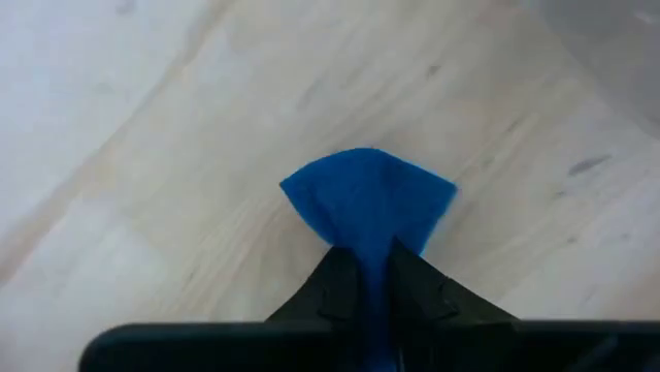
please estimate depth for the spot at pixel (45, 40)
Around 12.7 cm.

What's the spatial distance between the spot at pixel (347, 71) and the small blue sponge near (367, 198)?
5.2 cm

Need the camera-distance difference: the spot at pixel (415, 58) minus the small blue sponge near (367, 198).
I'd say 2.1 cm.

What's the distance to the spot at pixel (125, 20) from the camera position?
It's about 12.4 cm away.

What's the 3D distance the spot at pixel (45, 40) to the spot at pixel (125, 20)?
Roughly 3.3 cm.

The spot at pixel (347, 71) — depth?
Around 12.2 cm.

